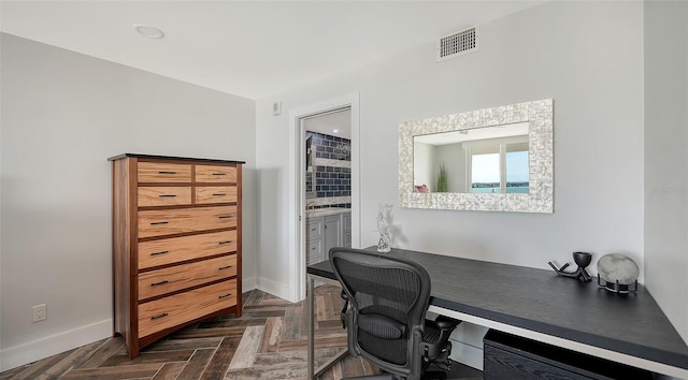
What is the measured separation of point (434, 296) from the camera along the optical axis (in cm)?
134

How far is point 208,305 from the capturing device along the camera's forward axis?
2559mm

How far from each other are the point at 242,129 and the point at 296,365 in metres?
2.53

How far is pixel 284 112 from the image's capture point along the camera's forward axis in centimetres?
321

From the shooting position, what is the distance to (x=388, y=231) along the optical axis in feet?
7.43

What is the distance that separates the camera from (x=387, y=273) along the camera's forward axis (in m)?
1.30

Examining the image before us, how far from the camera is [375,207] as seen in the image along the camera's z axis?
2.44 meters

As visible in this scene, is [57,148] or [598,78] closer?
[598,78]

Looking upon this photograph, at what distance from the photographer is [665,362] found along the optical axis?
865mm

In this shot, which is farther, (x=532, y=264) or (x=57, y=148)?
(x=57, y=148)

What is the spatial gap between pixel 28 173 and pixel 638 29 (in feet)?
12.5

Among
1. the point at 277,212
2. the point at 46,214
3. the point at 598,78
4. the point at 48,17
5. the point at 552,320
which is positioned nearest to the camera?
the point at 552,320

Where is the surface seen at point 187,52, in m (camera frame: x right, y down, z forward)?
(-1.23, -1.08, 2.30)

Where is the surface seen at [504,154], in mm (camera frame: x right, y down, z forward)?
(993, -223, 1817)

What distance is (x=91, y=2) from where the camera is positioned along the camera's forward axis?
169 centimetres

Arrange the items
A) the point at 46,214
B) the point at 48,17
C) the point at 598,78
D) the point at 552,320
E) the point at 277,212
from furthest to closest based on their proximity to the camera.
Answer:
the point at 277,212
the point at 46,214
the point at 48,17
the point at 598,78
the point at 552,320

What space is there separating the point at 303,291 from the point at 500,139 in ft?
7.95

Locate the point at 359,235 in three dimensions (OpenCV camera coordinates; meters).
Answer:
(0.13, 0.39, 2.54)

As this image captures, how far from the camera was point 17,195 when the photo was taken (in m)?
2.04

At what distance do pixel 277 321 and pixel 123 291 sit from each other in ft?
4.13

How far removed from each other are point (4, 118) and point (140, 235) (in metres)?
1.17

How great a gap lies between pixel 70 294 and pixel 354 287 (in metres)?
2.32

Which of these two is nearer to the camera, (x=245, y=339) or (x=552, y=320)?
(x=552, y=320)
